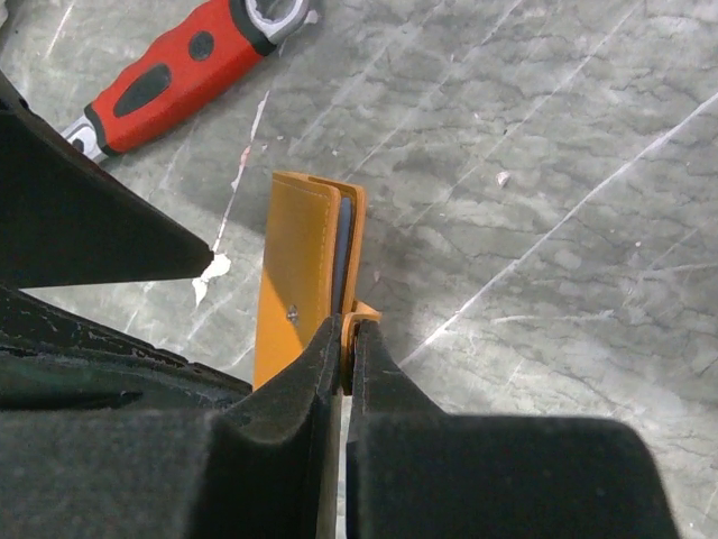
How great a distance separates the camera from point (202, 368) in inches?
5.28

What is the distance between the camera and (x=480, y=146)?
0.20 metres

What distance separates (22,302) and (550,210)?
17.2 centimetres

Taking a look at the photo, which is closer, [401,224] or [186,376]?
[186,376]

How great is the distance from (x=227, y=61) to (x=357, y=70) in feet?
0.19

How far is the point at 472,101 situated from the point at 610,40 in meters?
0.05

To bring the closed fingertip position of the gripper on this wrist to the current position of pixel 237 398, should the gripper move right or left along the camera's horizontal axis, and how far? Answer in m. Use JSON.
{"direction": "left", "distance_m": 0.033}

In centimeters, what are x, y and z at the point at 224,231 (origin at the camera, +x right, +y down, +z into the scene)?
(-6.7, -1.9, 24.7)

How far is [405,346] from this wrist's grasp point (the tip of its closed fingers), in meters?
0.08

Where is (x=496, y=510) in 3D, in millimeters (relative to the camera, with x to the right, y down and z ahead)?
(8, 15, 29)

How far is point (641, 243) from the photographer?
0.18 m

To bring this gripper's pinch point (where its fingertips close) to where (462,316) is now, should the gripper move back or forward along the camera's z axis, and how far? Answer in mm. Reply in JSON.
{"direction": "forward", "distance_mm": 59}

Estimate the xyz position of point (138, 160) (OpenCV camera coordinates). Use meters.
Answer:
(-0.117, -0.058, 0.261)

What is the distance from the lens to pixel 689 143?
0.556 ft

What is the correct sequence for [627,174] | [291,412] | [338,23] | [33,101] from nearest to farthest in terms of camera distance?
1. [291,412]
2. [627,174]
3. [338,23]
4. [33,101]

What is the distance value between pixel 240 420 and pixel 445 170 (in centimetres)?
15.4

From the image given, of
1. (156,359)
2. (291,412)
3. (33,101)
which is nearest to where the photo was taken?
(291,412)

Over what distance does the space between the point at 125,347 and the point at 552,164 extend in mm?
160

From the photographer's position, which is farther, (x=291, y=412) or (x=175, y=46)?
(x=175, y=46)

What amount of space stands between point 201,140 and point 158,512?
0.783 feet

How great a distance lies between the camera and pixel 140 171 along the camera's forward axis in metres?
0.26

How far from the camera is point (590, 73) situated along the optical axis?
0.18m

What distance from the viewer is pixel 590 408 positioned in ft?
0.64

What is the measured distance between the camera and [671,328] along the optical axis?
0.590 ft

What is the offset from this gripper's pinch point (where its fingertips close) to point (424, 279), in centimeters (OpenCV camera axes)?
(3.1, -1.4, 6.3)

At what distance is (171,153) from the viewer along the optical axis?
9.94 inches

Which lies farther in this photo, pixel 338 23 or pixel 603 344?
pixel 338 23
